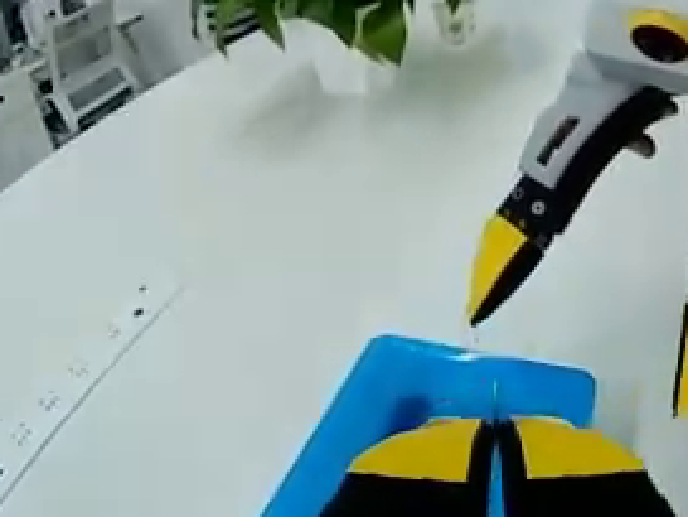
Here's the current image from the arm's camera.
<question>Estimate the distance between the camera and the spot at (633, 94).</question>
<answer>Roughly 0.19 metres.</answer>
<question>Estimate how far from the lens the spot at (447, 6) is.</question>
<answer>Roughly 0.66 metres.</answer>
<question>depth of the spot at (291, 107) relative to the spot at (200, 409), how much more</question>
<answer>Roughly 0.41 metres.</answer>
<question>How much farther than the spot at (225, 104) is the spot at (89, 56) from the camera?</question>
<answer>Roughly 1.64 metres.</answer>
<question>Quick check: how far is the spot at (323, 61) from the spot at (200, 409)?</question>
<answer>Roughly 0.54 metres.</answer>
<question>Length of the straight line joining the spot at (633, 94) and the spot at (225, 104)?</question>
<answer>Roughly 0.76 metres.</answer>
